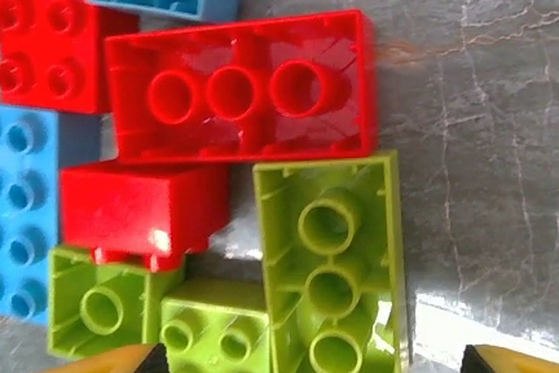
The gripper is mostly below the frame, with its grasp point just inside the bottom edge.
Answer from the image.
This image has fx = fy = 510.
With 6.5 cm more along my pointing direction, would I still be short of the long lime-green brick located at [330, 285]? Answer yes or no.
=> no
